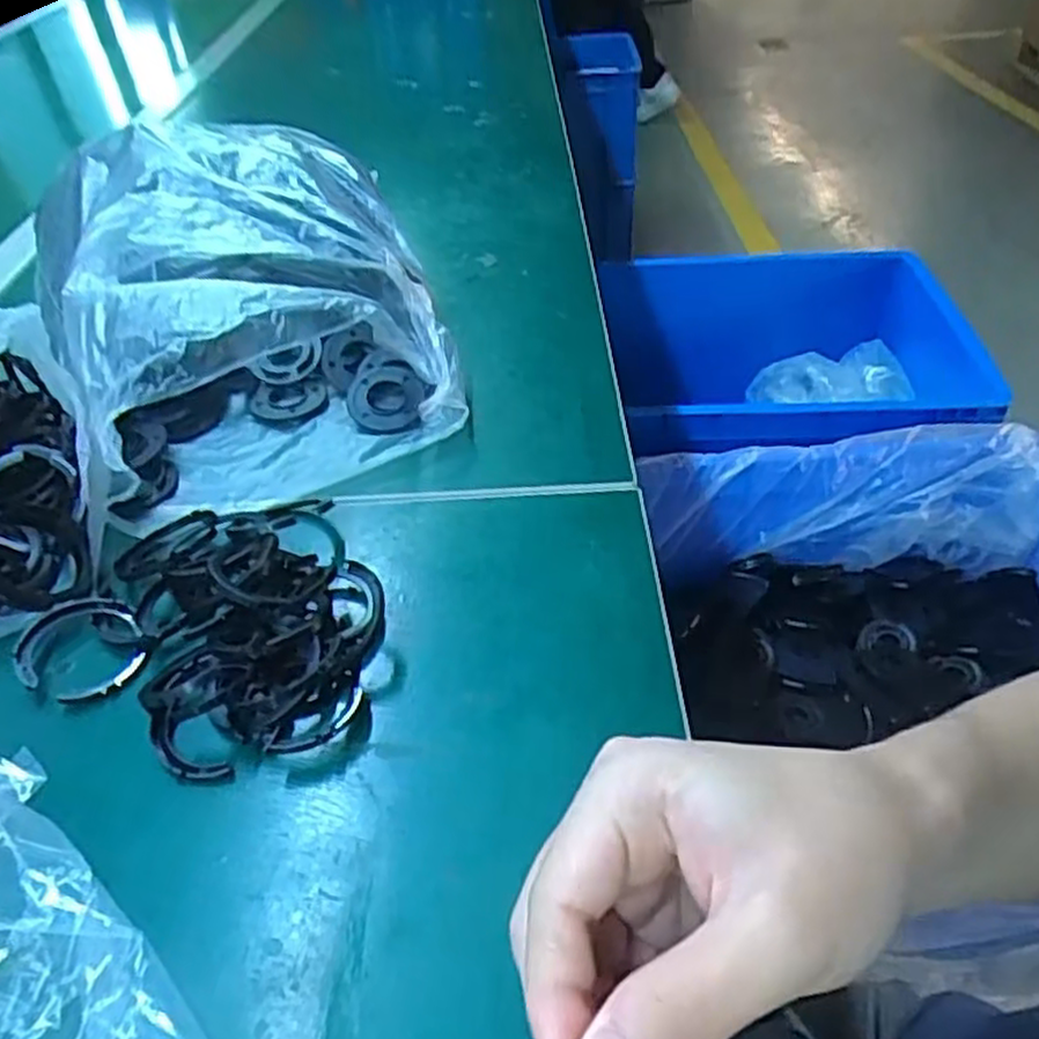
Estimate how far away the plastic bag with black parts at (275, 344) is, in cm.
49.2
